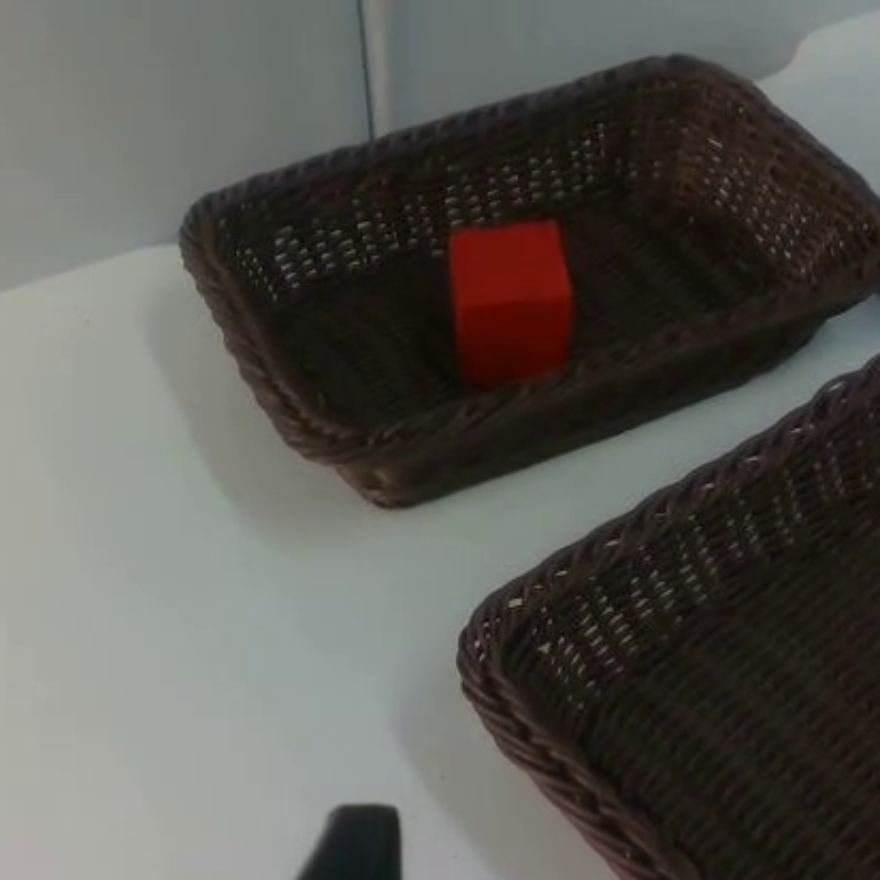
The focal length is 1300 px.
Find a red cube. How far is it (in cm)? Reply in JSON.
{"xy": [508, 299], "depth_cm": 55.8}
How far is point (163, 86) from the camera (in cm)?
64.3
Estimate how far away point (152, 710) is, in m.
0.515
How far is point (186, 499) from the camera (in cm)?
58.5
